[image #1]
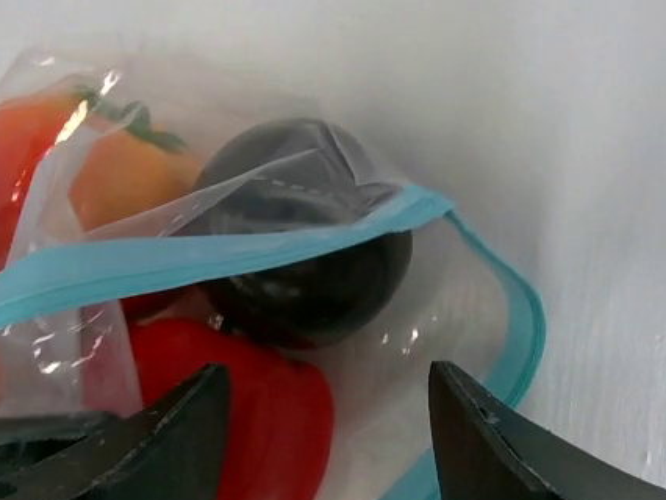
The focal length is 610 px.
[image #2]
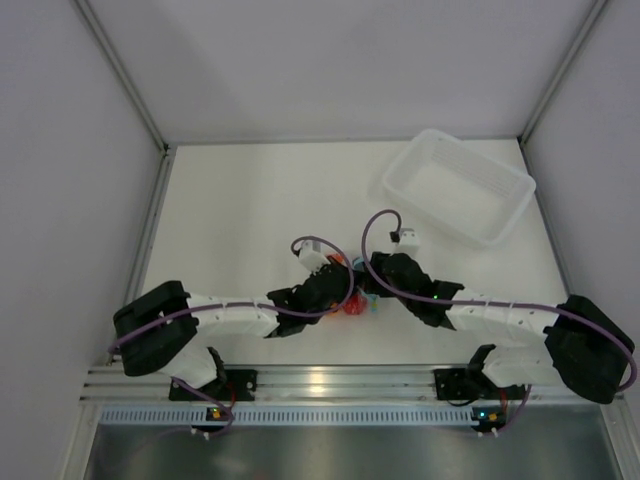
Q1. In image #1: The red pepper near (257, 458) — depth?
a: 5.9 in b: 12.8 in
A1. a

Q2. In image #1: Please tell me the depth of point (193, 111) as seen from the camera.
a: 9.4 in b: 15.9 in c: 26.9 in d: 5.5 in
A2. a

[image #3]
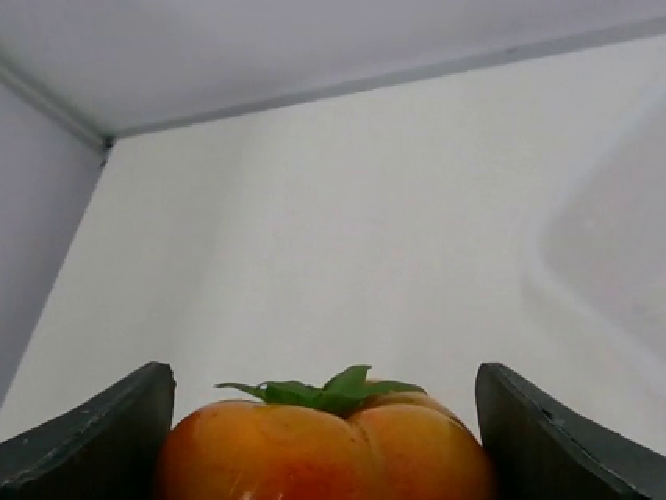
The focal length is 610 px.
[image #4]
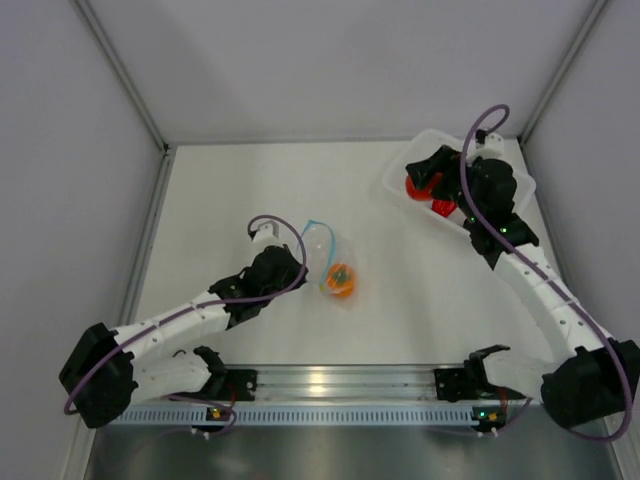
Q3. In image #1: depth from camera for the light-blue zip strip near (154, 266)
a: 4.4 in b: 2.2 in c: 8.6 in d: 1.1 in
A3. a

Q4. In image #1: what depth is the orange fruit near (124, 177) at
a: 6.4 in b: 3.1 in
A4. a

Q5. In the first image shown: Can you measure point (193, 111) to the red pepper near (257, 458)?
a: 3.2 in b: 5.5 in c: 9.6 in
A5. b

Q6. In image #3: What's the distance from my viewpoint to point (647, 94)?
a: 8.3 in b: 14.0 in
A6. b

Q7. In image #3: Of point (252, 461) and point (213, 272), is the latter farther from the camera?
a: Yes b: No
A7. a

